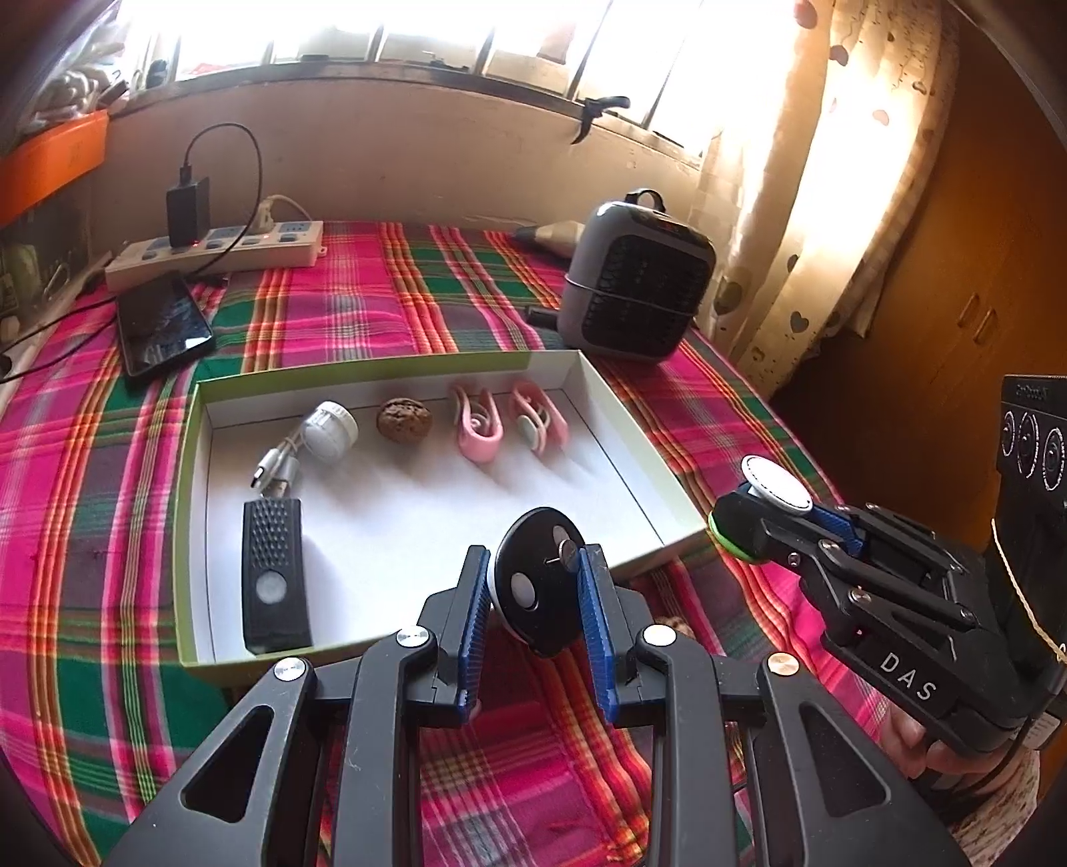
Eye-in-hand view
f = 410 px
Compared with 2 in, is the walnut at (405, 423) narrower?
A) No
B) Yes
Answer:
B
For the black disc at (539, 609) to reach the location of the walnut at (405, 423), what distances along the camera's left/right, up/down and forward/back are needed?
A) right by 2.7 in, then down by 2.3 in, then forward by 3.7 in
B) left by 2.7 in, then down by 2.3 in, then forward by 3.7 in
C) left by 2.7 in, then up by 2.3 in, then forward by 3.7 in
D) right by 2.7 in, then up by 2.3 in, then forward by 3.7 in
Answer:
C
